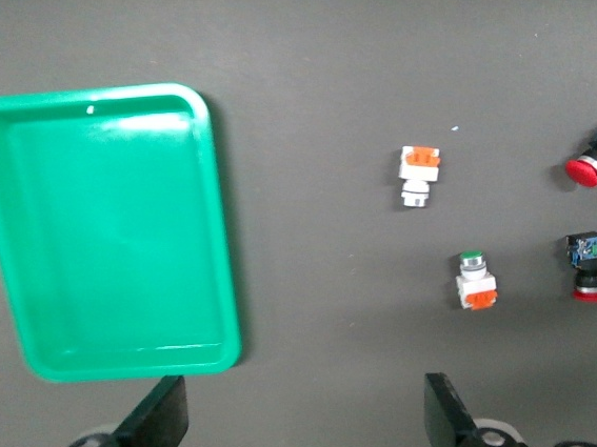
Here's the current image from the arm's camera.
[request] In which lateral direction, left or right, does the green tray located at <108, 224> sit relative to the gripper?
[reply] Left.
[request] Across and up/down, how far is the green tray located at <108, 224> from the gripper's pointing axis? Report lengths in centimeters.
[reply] 25.4 centimetres to the left, 6.1 centimetres up.
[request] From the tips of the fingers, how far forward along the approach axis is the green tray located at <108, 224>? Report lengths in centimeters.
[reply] 32.0 centimetres.
